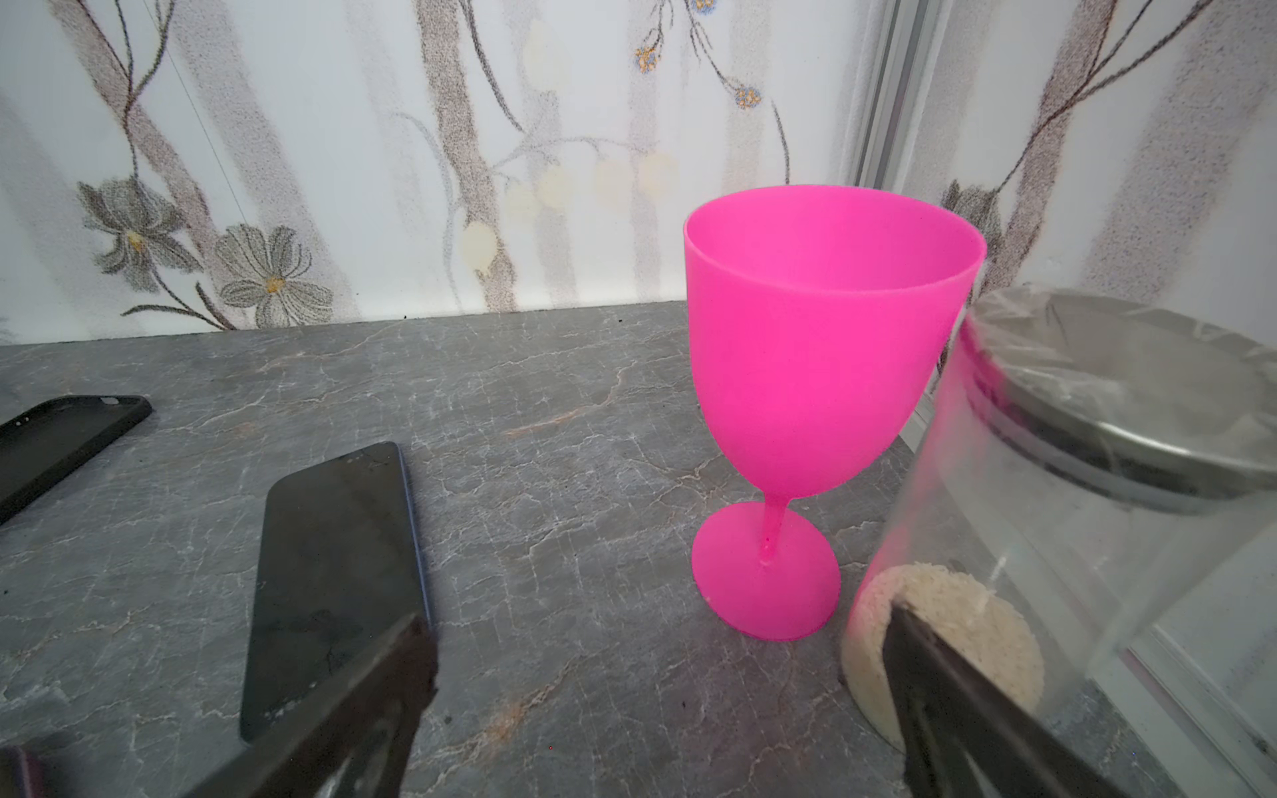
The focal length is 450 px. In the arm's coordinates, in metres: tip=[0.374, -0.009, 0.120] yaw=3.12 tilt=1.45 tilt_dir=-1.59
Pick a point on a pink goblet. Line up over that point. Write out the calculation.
Pink goblet: at (815, 360)
Spot straight below the gripper: below the picture
Gap right in the picture ≈ 0.044 m
Gap up in the picture ≈ 0.049 m
Picture right, in the arm's axes = (cos(yaw), sin(yaw)) = (cos(3.12), sin(3.12)) = (-1.000, 0.022)
Picture up, in the arm's axes = (-sin(yaw), cos(yaw)) = (-0.022, -1.000)
Move = gap right * picture right + gap up * picture up = 0.044 * (-1.000, 0.022) + 0.049 * (-0.022, -1.000) = (-0.045, -0.048) m
New position = tip + move = (0.374, -0.009) + (-0.045, -0.048) = (0.329, -0.057) m
Distance to move = sqrt((-0.045)^2 + (-0.048)^2) = 0.066 m
Lined up to begin with (within 0.02 m)? 0.066 >= 0.02, so no
